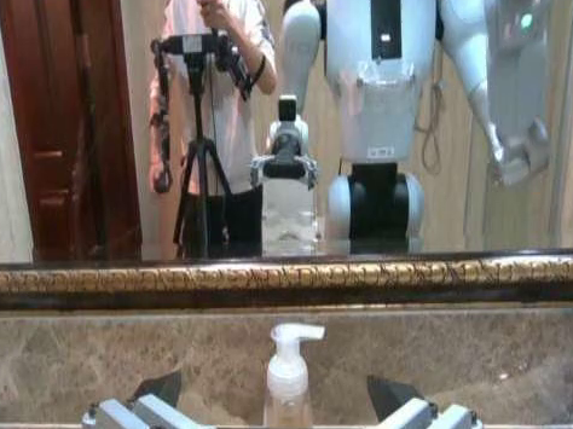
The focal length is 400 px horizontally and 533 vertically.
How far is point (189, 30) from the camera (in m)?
1.506
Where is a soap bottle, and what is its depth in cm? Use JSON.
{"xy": [287, 407], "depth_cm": 39.5}
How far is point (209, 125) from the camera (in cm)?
149.6
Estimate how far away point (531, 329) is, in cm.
47.3
